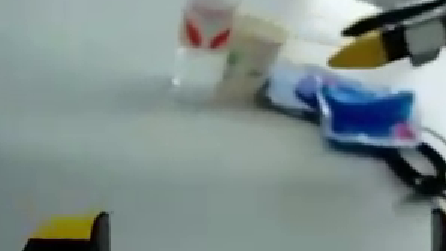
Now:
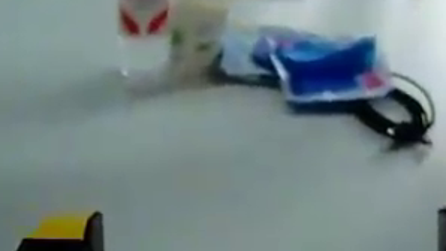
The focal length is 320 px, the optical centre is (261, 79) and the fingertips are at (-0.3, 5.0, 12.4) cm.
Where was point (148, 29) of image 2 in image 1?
[210, 44]
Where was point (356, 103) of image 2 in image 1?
[388, 151]
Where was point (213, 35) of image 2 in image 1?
[263, 63]
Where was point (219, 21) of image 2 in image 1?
[270, 51]
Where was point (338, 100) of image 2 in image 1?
[372, 145]
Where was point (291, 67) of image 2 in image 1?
[334, 107]
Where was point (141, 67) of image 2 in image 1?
[193, 79]
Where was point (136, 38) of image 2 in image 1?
[197, 50]
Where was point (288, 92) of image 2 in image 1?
[329, 129]
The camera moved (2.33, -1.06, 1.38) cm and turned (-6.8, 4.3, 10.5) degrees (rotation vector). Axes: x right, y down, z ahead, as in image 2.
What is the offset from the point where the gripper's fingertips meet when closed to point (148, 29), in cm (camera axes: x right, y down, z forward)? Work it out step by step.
Same point in image 1: (210, 44)
Lens distortion: too large to triangulate
Estimated depth ≈ 27.8 cm
Right of the camera ≈ -10.4 cm
Down from the camera ≈ -4.7 cm
Offset = (right, down, depth) - fingertips = (-10.4, -4.7, 27.8) - (-0.3, 5.0, 12.4) = (-10.1, -9.7, 15.4) cm
Between the fingers? no
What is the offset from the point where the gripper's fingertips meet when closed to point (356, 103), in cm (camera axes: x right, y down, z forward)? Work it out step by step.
Same point in image 1: (388, 151)
Lens distortion: too large to triangulate
Estimated depth ≈ 34.9 cm
Right of the camera ≈ 10.8 cm
Down from the camera ≈ 2.7 cm
Offset = (right, down, depth) - fingertips = (10.8, 2.7, 34.9) - (-0.3, 5.0, 12.4) = (11.1, -2.3, 22.5) cm
Between the fingers? no
